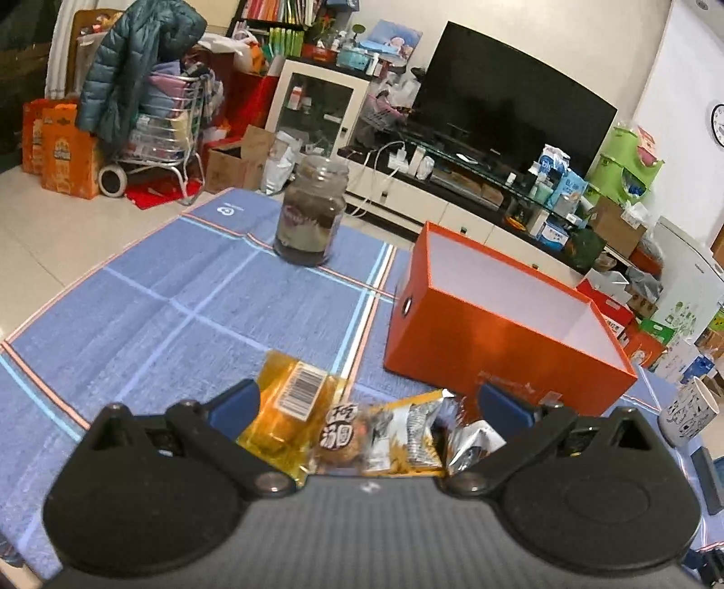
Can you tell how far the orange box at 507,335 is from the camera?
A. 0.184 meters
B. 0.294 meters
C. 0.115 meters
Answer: B. 0.294 meters
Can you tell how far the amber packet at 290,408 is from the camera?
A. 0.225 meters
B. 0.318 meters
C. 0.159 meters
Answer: A. 0.225 meters
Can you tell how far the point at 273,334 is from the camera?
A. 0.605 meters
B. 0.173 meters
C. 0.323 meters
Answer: C. 0.323 meters
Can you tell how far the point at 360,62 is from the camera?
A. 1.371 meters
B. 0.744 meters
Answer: A. 1.371 meters
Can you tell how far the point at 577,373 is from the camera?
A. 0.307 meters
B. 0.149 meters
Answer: A. 0.307 meters
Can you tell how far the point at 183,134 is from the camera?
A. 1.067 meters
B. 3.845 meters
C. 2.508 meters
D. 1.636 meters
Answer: A. 1.067 meters
